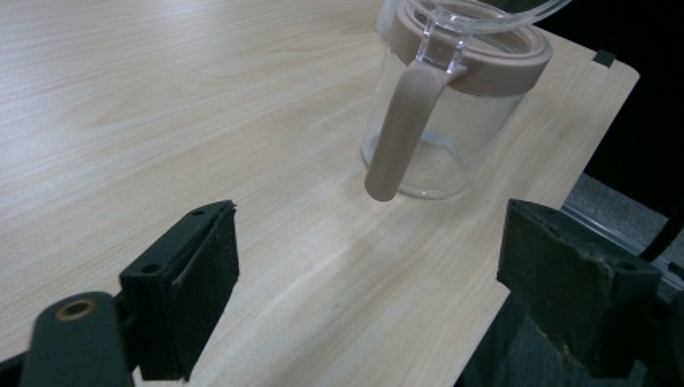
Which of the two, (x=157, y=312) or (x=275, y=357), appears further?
(x=275, y=357)

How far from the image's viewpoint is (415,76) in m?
0.141

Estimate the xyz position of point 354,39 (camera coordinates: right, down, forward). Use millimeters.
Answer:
(12, -159, 360)

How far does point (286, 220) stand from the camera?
189 mm

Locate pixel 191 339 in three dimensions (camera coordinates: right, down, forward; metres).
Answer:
(-0.031, 0.030, 0.072)

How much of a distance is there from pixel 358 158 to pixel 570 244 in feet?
0.555

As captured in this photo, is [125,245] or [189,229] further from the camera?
[125,245]

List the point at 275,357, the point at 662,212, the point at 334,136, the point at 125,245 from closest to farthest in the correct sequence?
1. the point at 275,357
2. the point at 125,245
3. the point at 334,136
4. the point at 662,212

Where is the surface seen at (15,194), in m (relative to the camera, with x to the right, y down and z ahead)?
(-0.161, 0.000, 0.172)

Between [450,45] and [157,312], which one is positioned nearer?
[157,312]

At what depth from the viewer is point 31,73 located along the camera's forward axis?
235 mm

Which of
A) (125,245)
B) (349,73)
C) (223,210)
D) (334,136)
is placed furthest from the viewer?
(349,73)

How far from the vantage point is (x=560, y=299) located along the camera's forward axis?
73 millimetres

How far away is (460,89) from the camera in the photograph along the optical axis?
159 millimetres

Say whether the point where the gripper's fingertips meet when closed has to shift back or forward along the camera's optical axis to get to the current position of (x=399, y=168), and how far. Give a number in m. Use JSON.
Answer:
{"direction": "forward", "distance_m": 0.050}

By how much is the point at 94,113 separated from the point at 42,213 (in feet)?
0.267

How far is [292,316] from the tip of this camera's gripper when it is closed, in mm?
69

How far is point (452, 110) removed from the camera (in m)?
0.170

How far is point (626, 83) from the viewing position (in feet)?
1.274

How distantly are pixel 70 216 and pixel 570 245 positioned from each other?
0.670 ft

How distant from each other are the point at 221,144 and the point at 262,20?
0.645 feet

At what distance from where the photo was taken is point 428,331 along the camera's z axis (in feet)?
0.525

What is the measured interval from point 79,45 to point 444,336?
324 millimetres

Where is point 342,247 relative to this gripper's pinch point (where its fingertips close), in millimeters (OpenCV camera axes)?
(-9, 21, 70)

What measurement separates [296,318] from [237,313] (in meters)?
0.025

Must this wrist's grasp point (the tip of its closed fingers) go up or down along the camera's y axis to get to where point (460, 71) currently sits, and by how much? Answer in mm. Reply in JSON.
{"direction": "up", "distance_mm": 60}

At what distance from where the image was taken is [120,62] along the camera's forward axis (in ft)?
0.860
